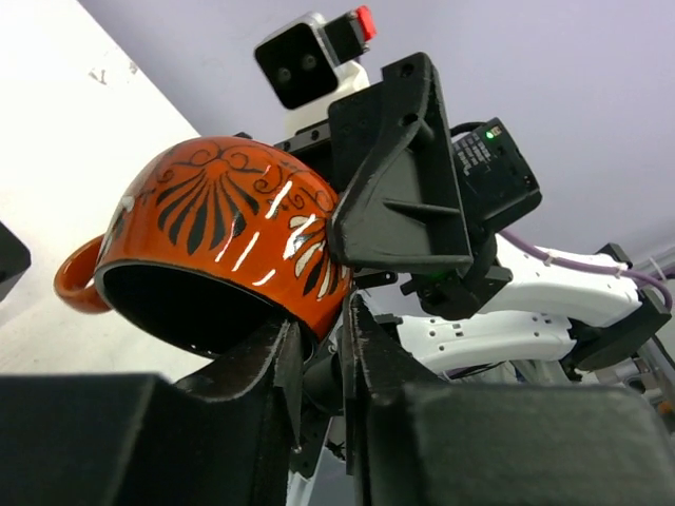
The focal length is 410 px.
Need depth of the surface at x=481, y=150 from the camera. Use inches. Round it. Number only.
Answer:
10
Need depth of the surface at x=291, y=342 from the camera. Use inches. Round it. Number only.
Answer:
4
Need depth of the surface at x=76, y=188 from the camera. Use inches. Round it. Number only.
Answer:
17
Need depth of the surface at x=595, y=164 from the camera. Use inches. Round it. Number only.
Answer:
24
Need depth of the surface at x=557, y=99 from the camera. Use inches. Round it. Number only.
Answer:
23
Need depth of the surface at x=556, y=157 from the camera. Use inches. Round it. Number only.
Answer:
25
